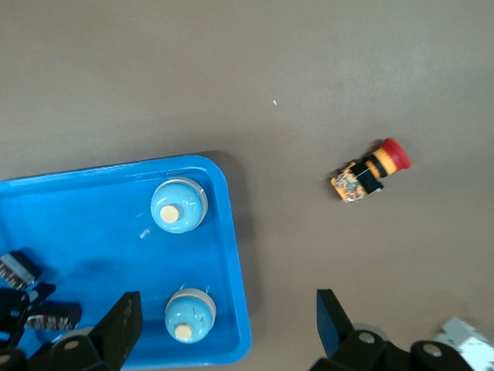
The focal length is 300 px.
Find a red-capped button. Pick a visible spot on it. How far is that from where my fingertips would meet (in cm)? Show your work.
Where the fingertips would meet: at (229, 295), depth: about 16.4 cm
Red-capped button: at (370, 172), depth: about 30.6 cm
Forward = object depth - fingertip depth = 30.6 - 16.4 = 14.2 cm
Right of the fingertips: about 13.6 cm
Down from the fingertips: about -7.4 cm
Straight-line distance = sqrt(forward^2 + right^2 + down^2) = sqrt(14.2^2 + 13.6^2 + (-7.4)^2) = 21.0 cm
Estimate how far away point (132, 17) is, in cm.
31.7
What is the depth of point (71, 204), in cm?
37.0
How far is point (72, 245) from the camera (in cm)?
38.3
